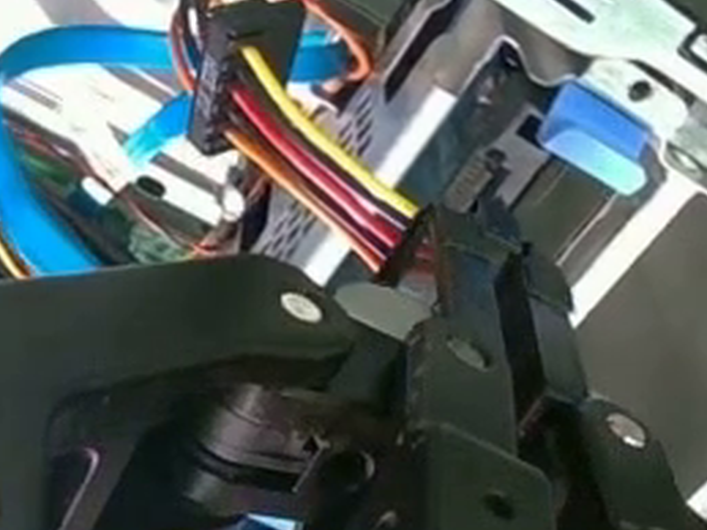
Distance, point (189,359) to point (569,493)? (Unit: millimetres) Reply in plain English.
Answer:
The straight-line distance between point (189,359) and point (569,493) is 48 mm.
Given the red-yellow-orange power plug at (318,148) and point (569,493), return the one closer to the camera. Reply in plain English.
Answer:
Between the red-yellow-orange power plug at (318,148) and point (569,493), the one closer to the camera is point (569,493).
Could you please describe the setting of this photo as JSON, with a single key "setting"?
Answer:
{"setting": "inside an open computer case with metal framing and cables"}
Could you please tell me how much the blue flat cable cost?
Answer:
I'm sorry, but I can't tell the price of the blue flat cable from the photo.
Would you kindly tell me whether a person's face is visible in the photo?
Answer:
No, there is no person's face visible in the photo.
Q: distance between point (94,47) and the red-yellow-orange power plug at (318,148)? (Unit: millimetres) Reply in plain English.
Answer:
Point (94,47) and the red-yellow-orange power plug at (318,148) sit about 57 mm from each other.
